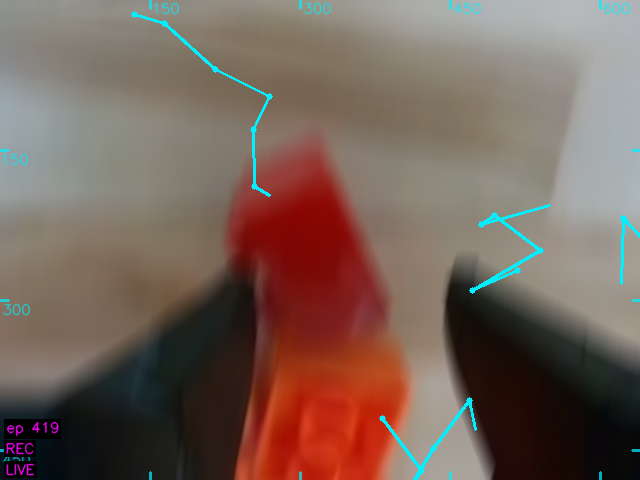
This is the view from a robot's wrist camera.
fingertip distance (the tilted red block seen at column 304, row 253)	1.4 cm
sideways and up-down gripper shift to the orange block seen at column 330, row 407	Left by 0.4 cm, down by 2.8 cm
